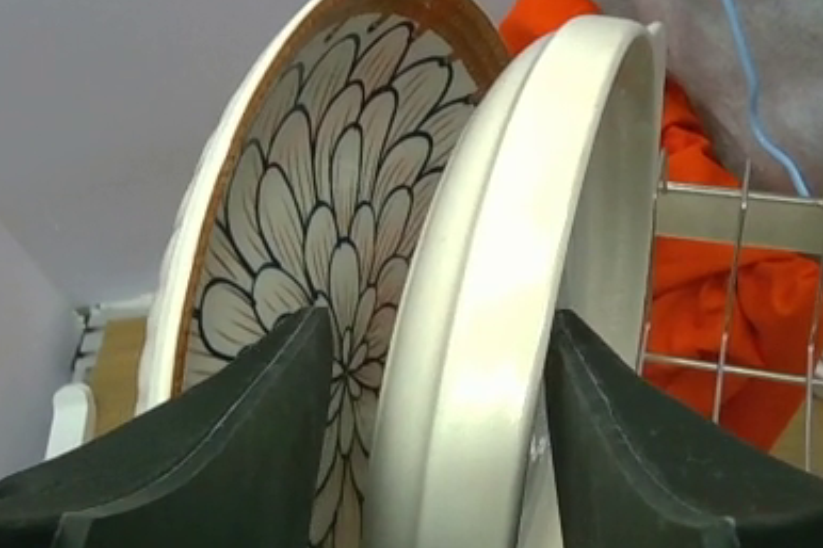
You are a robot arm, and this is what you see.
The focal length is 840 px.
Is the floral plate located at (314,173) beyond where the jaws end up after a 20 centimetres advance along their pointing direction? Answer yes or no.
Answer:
no
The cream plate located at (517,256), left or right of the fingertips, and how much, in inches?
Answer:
right by 0.5
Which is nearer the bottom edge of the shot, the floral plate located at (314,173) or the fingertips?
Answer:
the fingertips
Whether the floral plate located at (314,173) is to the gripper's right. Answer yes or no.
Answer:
no
